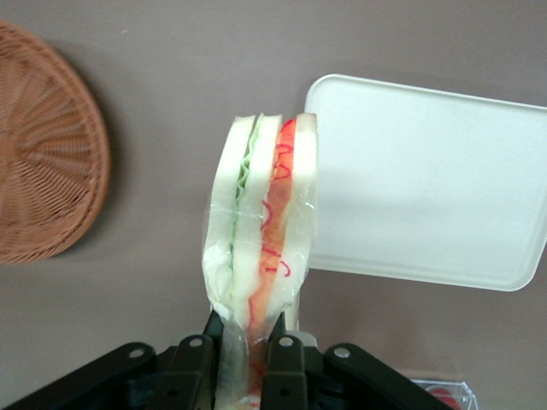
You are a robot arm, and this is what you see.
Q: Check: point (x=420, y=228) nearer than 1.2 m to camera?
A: Yes
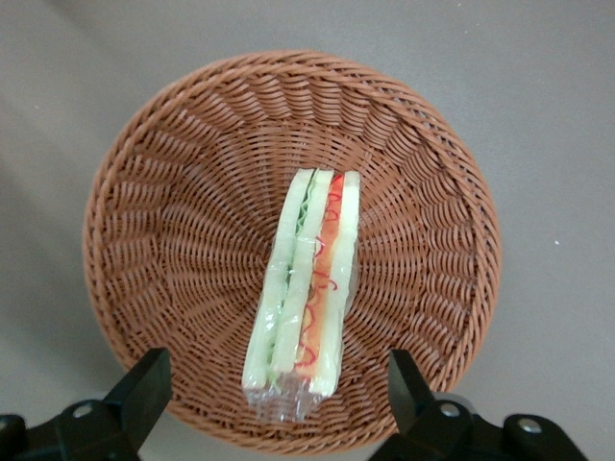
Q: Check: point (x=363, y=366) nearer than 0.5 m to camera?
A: Yes
